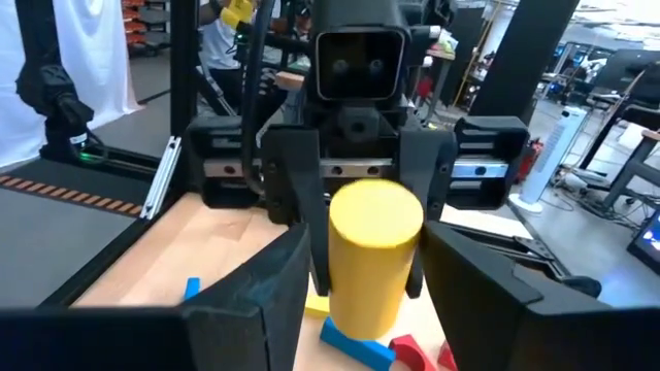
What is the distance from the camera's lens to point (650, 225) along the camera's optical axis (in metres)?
2.786

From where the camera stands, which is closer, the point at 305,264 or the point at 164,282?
the point at 305,264

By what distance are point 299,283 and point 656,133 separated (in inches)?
185.58

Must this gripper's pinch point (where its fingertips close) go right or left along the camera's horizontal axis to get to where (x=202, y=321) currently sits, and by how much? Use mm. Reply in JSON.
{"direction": "left", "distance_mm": 25}

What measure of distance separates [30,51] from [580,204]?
173.77 inches

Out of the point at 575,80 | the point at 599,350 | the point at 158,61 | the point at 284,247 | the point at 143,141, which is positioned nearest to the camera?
the point at 599,350

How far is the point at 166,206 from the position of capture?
592 mm

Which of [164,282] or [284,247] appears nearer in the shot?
[284,247]

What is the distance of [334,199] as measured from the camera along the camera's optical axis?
0.361 feet

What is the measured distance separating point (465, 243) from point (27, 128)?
107.77 inches

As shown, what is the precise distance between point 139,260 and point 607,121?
5.033 metres

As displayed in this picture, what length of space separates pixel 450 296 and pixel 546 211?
3779 millimetres

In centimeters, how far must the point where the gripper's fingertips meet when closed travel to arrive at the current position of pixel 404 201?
1.9

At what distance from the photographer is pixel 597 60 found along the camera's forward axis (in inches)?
160.00

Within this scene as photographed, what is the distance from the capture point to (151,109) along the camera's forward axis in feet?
11.026

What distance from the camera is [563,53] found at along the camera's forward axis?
14.226 feet

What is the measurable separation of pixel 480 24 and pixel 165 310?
14.867 feet

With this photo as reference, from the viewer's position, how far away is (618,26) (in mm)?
3895

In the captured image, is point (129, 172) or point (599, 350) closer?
point (599, 350)

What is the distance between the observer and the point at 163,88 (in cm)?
377.3

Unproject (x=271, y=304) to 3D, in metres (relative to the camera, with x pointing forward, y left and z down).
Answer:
(0.065, 0.011, 0.023)

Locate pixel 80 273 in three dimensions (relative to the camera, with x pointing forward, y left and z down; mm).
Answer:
(428, 318, 114)

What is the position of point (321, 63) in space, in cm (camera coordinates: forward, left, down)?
(17.2, 0.4, -6.2)

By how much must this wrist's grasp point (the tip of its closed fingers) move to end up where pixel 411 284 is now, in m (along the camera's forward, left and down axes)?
(0.025, -0.023, 0.021)

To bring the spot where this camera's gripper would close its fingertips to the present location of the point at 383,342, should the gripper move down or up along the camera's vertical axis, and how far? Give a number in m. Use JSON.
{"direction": "down", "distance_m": 0.187}

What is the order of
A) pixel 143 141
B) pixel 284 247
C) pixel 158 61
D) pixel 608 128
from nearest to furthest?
1. pixel 284 247
2. pixel 143 141
3. pixel 608 128
4. pixel 158 61

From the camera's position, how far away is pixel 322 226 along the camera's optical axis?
5.60 inches
